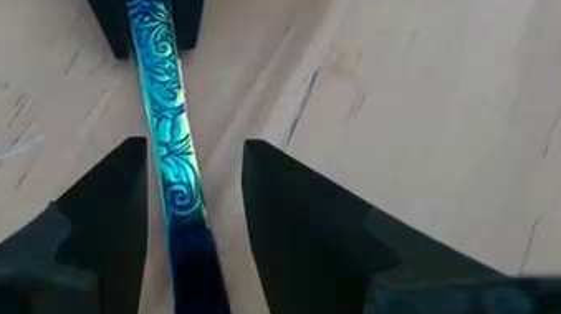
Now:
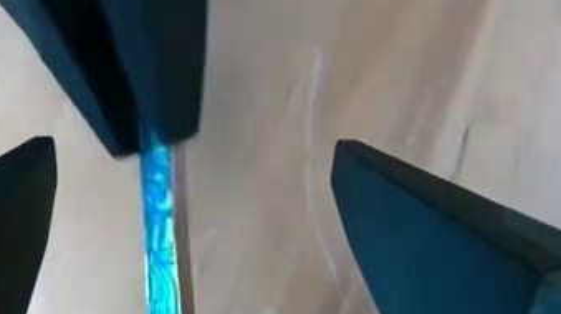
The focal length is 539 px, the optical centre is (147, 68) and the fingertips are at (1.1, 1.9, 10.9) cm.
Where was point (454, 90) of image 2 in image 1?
[312, 35]
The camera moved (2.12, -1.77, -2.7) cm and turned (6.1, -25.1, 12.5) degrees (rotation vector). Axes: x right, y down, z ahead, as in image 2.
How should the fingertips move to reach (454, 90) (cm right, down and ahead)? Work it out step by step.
In image 1: (312, 35)
Lens distortion: small
With the camera's turn undone = (312, 35) rotated by (-6.1, 25.1, -12.5) degrees = (621, 16)
Parallax in x = 621 - 454 = 167 px
Pixels from centre = 621 - 147 = 474 px
Depth = (focal length * move right - pixels from centre * move ahead) / parallax = (539 * 2.12 - 474 * (-2.7)) / 167 = (1142.68 - (-1279.8)) / 167 = 2422.48 / 167 = 14.5 cm
Right of the camera = (x - centre x) * depth / focal length = (454 - 147) * 14.5 / 539 = 8.3 cm
Down from the camera = (y - centre y) * depth / focal length = (90 - 68) * 14.5 / 539 = 0.6 cm
From the fingertips = (right, down, depth) - fingertips = (8.3, 0.6, 14.5) - (1.1, 1.9, 10.9) = (7.2, -1.3, 3.6) cm
Would closing now pinch that exact spot? no
